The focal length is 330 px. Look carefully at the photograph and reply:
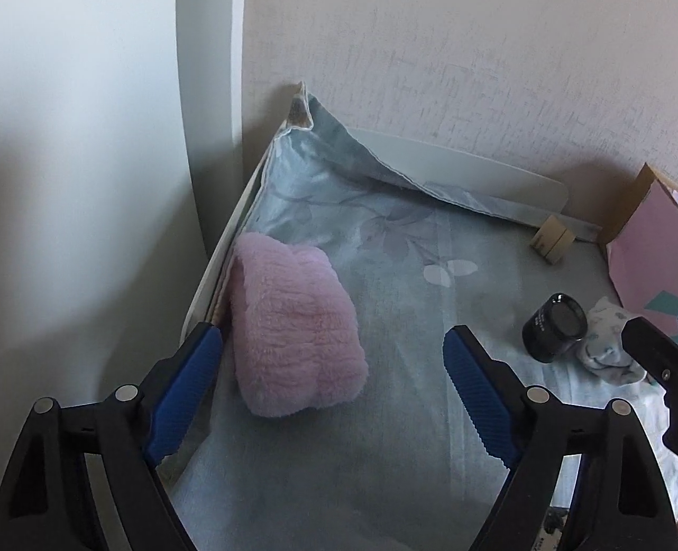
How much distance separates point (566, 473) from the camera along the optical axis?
0.124 metres

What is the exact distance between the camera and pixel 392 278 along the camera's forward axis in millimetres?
193

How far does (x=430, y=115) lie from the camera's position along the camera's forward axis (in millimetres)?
225

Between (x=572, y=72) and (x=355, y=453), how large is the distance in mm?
308

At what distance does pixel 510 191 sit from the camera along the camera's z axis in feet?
0.854

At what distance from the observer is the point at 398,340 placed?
6.57 inches

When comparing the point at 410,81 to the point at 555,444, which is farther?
the point at 410,81

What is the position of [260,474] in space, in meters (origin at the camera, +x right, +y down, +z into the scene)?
(-0.032, 0.083, 0.115)

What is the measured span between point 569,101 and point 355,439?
296mm

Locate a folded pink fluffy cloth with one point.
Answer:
(295, 325)

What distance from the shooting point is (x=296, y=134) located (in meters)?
0.223

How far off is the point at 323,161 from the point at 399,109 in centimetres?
7.2

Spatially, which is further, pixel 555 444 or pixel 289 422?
pixel 289 422

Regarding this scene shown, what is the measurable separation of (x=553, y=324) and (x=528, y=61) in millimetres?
195

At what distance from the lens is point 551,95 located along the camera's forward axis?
0.195 m

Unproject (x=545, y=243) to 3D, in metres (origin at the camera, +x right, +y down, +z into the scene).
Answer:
(0.172, -0.024, 0.231)

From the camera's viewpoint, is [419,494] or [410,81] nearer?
[419,494]

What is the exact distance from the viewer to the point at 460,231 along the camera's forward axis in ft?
0.746
